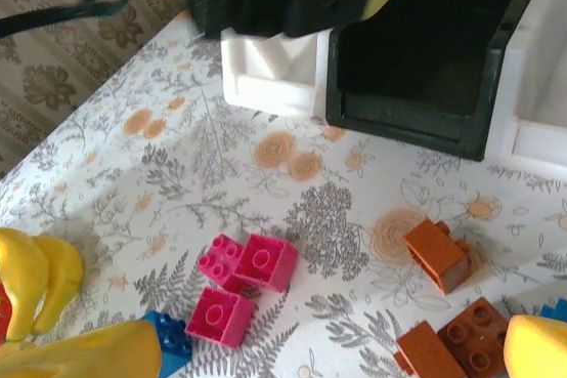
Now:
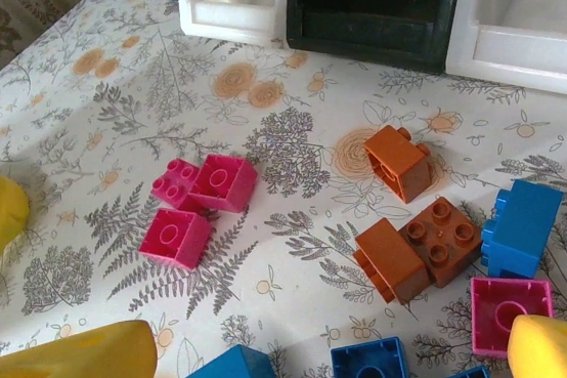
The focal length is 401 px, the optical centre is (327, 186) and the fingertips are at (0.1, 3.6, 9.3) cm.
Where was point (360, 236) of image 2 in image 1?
[401, 339]
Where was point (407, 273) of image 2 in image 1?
out of view
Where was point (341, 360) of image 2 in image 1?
out of view
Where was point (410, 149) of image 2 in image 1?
[450, 247]
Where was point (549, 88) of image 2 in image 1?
out of view
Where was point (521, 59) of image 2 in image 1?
[562, 157]
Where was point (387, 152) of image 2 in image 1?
[427, 249]
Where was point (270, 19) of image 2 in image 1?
[310, 98]
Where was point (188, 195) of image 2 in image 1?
[233, 275]
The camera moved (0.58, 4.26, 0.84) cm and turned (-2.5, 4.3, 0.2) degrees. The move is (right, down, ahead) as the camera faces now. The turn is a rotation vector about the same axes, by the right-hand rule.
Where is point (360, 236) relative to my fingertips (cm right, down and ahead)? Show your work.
Same point in image 1: (401, 339)
Lens distortion: small
Corrected for the turn = (401, 339) rotated by (2.5, -4.3, -0.2) degrees = (370, 318)
Disparity in y = 318 − 236 = 82 px
Pixels from centre = 318 − 186 = 132 px
Depth = (focal length × move down − pixels from centre × move ahead) / disparity = (401 × 4.26 − 132 × 0.84) / 82 = (1708.26 − 110.88) / 82 = 1597.38 / 82 = 19.5 cm
Right of the camera = (x − centre x) × depth / focal length = (360 − 327) × 19.5 / 401 = 1.6 cm
Down from the camera = (y − centre y) × depth / focal length = (236 − 186) × 19.5 / 401 = 2.4 cm
Offset = (right, down, depth) − fingertips = (1.6, 2.4, 19.5) − (0.1, 3.6, 9.3) = (1.5, -1.2, 10.2) cm
Between the fingers? no
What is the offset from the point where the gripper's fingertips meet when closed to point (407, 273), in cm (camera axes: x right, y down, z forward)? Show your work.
Same point in image 1: out of view, so can't triangulate
Estimated depth ≈ 18.0 cm
Right of the camera = (x − centre x) × depth / focal length = (407 − 327) × 18.0 / 401 = 3.6 cm
Down from the camera = (y − centre y) × depth / focal length = (273 − 186) × 18.0 / 401 = 3.9 cm
Offset = (right, down, depth) − fingertips = (3.6, 3.9, 18.0) − (0.1, 3.6, 9.3) = (3.5, 0.3, 8.7) cm
Between the fingers? no
